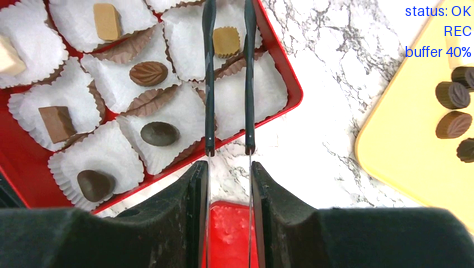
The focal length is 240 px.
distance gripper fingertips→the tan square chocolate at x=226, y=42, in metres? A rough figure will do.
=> 0.13 meters from the fingertips.
